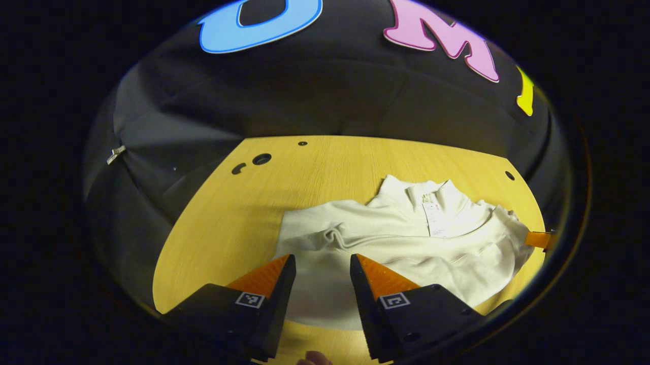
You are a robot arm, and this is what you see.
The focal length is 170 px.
Query: From where the camera is, is the white tag near [435, 215] the more distant one compared to the wooden table near [228, 213]? (Y/N)
Result: N
Query: Tell me how far into the scene the ridge near [330, 235] sits, measured from the camera. [inches] Just the number.
Result: 8.3
Query: Which is the far one, point [283, 106] or the cream high-collared garment near [406, 239]?
Result: point [283, 106]
Query: If I'm looking through this camera, how far away is point [398, 116]? [inches] Just the number.
Result: 13.9
Query: How far apart are the cream high-collared garment near [406, 239] and the wooden table near [228, 213] in real space, point to point? [inches] Just the number.
Result: 12.7
Query: distance camera point [353, 71]
[inches] Just the number.
Result: 10.2
Query: How much farther from the viewer is point [203, 267] than point [221, 287]? [inches] Just the number.
Result: 4.9
